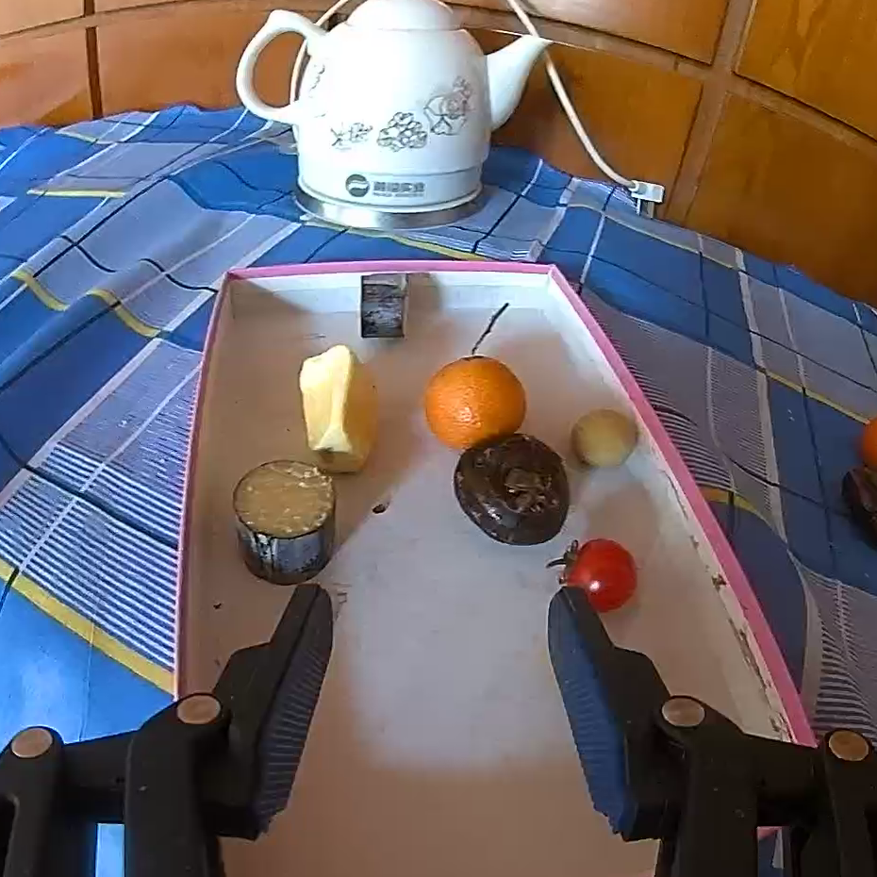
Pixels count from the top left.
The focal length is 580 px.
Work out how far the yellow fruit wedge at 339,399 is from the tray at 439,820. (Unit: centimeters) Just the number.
15.0
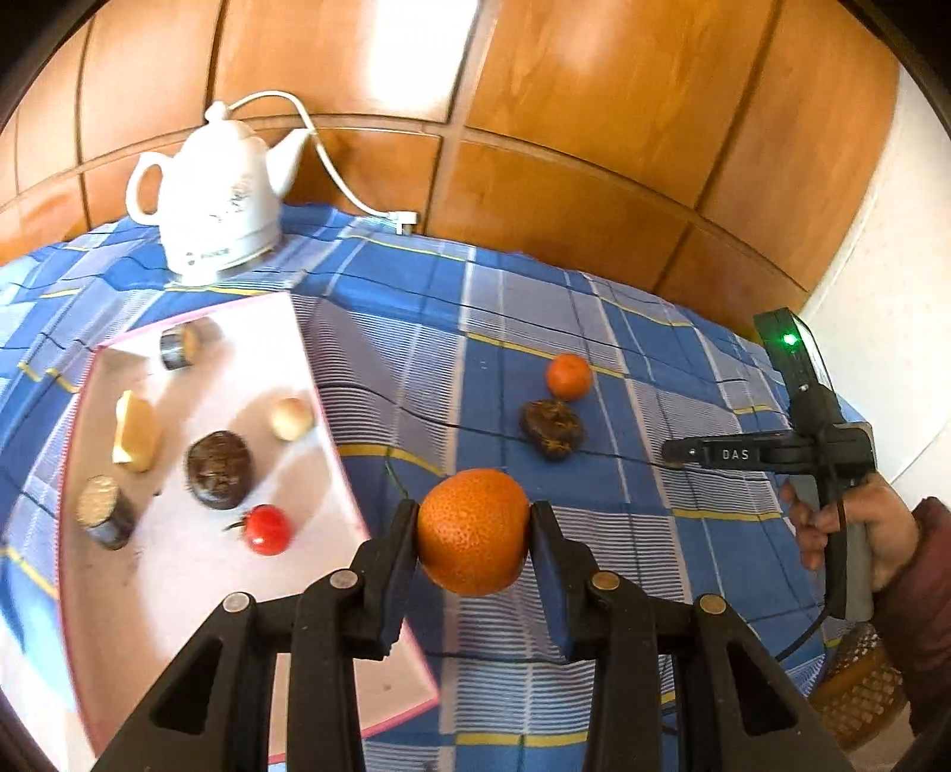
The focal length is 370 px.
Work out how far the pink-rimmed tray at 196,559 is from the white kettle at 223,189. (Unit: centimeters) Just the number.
32.3
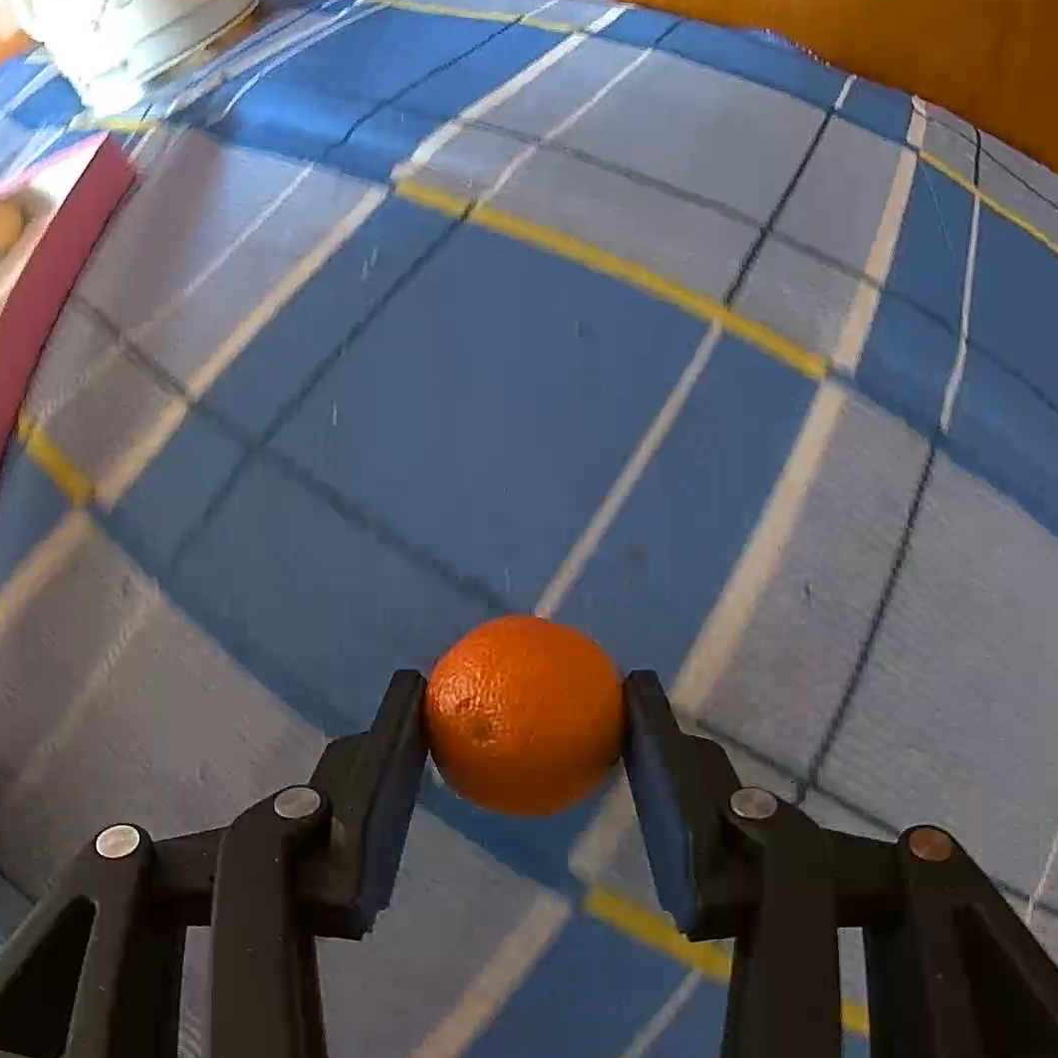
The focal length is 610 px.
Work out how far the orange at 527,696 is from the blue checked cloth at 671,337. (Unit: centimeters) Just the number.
11.7
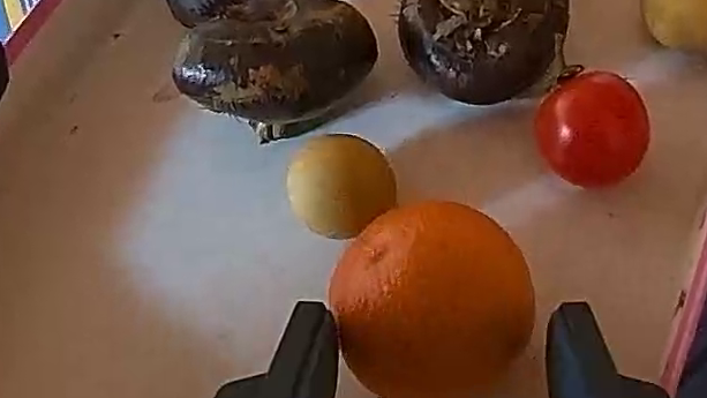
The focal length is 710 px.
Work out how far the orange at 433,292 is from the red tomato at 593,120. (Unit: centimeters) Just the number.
5.7
